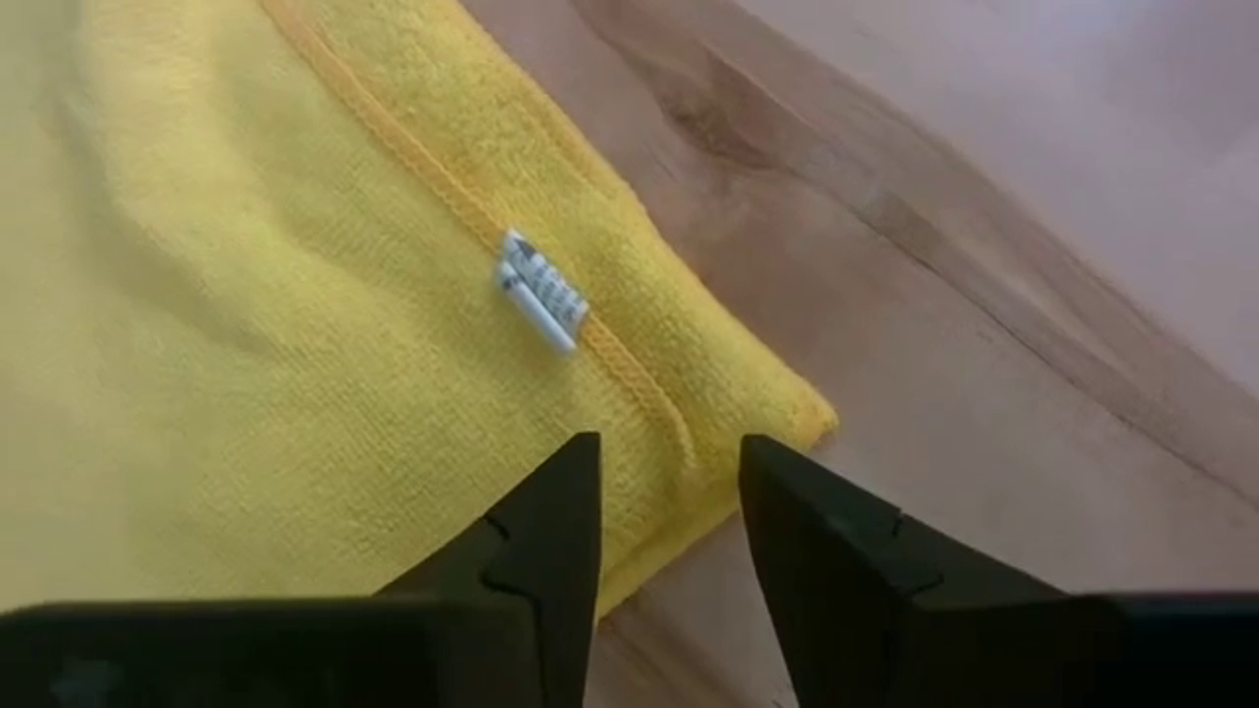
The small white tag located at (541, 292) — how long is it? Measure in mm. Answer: I'd put the small white tag located at (541, 292) at 22 millimeters.
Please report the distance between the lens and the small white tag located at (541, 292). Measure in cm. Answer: Around 11.6 centimeters.
